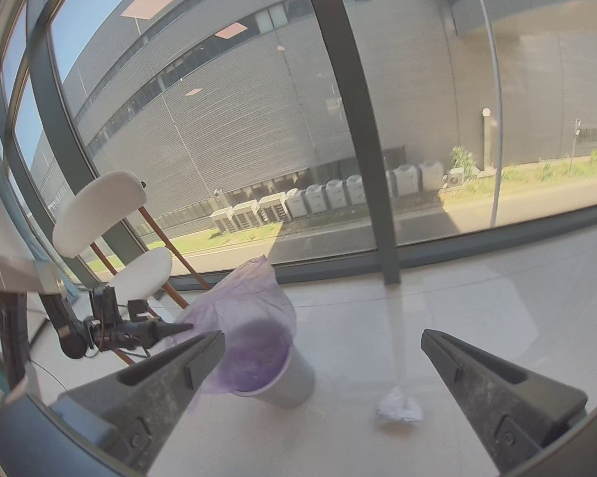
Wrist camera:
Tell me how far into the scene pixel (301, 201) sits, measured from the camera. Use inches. About 33.7 in from the camera.
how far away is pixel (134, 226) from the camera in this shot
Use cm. I'd say 120.4 cm.
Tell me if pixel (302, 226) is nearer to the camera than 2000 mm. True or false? True.
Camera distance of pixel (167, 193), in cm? Estimated at 100.3 cm.
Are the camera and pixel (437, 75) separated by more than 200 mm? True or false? True.
